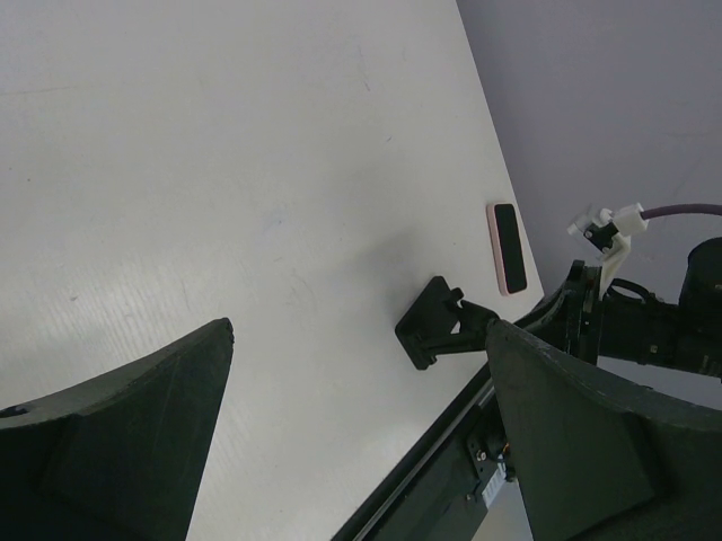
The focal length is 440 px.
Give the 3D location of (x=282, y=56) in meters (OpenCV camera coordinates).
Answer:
(-0.084, -0.227, 0.452)

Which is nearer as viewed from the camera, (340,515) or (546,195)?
(340,515)

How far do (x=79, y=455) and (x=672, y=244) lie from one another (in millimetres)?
833

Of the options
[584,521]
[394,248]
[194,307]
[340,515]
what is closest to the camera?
[584,521]

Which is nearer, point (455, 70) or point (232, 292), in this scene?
point (232, 292)

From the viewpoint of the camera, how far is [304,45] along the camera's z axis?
0.475 m

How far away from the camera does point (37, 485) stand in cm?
6.2

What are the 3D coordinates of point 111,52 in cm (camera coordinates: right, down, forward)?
(-19.5, -17.3, 33.7)

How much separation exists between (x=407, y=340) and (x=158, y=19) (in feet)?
1.304

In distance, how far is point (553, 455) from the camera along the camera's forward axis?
0.317 ft

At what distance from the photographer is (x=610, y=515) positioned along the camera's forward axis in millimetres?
75

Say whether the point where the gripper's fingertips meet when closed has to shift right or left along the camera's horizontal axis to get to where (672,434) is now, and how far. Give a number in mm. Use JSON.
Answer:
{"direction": "right", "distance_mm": 43}

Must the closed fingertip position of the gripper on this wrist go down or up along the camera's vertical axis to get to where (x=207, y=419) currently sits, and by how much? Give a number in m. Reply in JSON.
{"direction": "down", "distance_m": 0.023}

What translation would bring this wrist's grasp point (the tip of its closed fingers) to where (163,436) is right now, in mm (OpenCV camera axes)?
(-43, 19, -51)

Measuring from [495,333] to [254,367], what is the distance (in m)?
0.293

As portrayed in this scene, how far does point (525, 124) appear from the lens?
77.1 cm

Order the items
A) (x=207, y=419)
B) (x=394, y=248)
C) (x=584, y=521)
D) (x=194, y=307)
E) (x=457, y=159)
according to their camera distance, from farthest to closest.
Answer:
(x=457, y=159), (x=394, y=248), (x=194, y=307), (x=207, y=419), (x=584, y=521)

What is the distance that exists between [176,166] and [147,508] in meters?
0.324

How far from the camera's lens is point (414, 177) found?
0.582 meters

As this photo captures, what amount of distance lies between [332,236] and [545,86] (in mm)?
502

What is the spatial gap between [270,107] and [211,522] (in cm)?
37.4

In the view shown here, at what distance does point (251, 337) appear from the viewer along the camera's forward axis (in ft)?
1.289

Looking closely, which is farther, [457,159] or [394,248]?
[457,159]

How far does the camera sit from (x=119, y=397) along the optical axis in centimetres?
8.3

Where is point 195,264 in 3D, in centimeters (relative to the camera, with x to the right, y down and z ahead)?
(-13.9, -1.1, 36.5)

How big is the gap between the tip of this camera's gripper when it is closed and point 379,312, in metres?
0.359

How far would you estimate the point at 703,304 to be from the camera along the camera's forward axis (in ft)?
1.074
